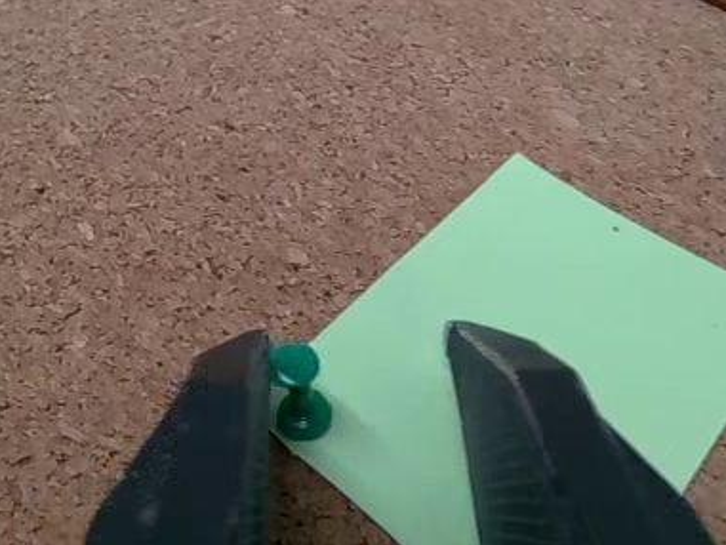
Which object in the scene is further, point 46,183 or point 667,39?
point 667,39

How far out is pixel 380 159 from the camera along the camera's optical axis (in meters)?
0.139

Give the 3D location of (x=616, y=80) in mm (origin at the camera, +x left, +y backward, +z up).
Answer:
(-52, -162, 40)

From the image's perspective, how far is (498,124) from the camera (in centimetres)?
14.9

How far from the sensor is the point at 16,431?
97 millimetres

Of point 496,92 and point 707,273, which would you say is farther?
point 496,92

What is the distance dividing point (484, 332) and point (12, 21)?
12.7 cm

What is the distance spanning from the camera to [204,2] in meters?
0.170

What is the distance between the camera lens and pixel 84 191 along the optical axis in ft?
0.418

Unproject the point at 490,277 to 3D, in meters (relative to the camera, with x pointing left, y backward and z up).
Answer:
(-0.020, -0.122, -0.001)

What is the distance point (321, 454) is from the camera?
0.099 metres

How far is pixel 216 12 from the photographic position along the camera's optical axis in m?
0.167

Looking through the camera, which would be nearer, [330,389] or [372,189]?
[330,389]

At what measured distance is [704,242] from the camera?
5.20 inches

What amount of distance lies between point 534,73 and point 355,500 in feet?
0.338

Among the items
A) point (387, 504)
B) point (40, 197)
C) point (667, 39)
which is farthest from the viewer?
point (667, 39)

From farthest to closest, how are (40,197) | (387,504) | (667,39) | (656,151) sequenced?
(667,39)
(656,151)
(40,197)
(387,504)

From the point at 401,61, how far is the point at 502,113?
0.025m

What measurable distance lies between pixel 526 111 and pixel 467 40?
1.03 inches

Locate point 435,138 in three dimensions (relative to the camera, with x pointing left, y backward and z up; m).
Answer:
(-0.013, -0.145, 0.025)

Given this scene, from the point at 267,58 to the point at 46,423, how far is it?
9.2 cm

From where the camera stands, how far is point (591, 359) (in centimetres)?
11.4

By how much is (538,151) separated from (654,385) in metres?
0.052
